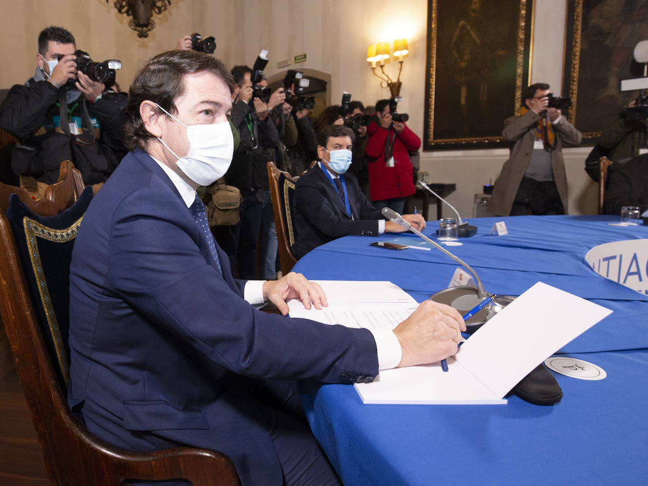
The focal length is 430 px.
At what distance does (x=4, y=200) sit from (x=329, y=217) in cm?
163

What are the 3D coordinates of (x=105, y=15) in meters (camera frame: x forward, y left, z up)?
(5.88, 2.95, 3.07)

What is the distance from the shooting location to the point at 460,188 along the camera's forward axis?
551 centimetres

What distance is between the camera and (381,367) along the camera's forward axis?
684mm

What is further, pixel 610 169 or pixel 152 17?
pixel 152 17

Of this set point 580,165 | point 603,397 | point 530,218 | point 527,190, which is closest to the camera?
point 603,397

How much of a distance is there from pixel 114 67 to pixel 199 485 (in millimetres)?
2229

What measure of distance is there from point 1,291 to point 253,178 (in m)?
2.79

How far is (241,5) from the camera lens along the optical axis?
7.11 metres

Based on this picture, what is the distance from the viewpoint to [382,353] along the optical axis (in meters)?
0.68

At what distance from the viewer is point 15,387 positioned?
207 cm

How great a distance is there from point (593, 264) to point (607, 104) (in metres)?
3.59

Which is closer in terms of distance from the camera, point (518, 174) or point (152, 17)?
point (518, 174)

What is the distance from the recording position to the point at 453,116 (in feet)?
17.7

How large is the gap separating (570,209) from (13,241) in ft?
17.3

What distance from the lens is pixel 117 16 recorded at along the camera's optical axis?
5.99 m

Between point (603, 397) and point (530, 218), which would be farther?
point (530, 218)

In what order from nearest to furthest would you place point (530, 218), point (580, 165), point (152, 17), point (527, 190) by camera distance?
point (530, 218) → point (527, 190) → point (580, 165) → point (152, 17)

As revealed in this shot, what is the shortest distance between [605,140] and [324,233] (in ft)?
9.73

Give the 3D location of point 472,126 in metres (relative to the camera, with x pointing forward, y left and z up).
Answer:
(5.30, -1.84, 1.44)

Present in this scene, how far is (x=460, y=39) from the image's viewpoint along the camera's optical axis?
5203 mm

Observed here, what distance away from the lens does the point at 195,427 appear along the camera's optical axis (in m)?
0.77

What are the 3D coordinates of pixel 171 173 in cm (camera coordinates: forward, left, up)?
(95, 33, 15)
